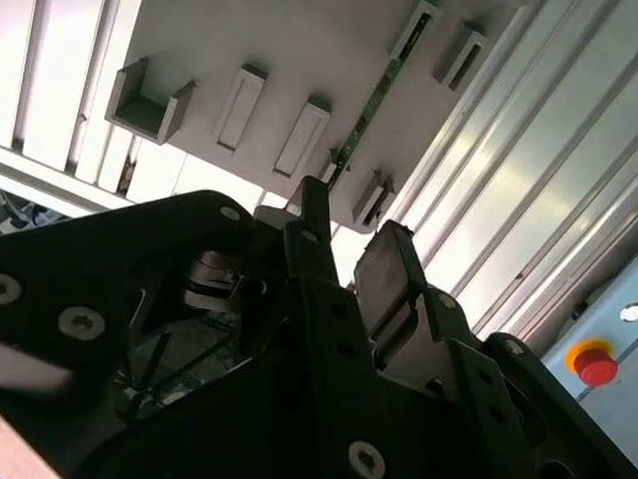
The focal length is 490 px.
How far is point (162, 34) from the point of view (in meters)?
0.308

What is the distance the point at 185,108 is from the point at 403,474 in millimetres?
304

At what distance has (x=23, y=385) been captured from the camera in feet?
0.204

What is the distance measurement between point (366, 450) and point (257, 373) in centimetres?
2.2

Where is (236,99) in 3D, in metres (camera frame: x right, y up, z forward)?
(-0.054, 0.091, 0.319)

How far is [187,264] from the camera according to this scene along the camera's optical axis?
0.100m

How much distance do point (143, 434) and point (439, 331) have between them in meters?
0.068

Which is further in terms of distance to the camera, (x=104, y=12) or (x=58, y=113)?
(x=58, y=113)

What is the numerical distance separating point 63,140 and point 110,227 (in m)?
0.313

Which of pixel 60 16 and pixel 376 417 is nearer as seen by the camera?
pixel 376 417

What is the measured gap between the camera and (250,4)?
29.7cm

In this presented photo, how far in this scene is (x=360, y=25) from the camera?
0.302m

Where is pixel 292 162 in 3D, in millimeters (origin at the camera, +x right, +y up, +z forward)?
(-19, 53, 338)

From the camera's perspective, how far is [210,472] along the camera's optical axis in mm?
60

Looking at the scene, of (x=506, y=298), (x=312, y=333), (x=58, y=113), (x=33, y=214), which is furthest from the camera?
(x=33, y=214)

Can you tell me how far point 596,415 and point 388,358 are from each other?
411 mm

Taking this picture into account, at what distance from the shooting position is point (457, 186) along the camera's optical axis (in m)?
0.364

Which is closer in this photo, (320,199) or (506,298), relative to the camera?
(320,199)

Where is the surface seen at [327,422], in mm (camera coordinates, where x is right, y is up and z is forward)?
(1, -25, 65)

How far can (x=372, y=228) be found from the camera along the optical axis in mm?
370

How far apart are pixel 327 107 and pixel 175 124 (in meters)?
0.100

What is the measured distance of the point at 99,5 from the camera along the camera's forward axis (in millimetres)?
308

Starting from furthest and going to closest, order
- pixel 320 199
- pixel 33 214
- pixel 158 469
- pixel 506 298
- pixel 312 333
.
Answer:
pixel 33 214 > pixel 506 298 > pixel 320 199 > pixel 312 333 > pixel 158 469
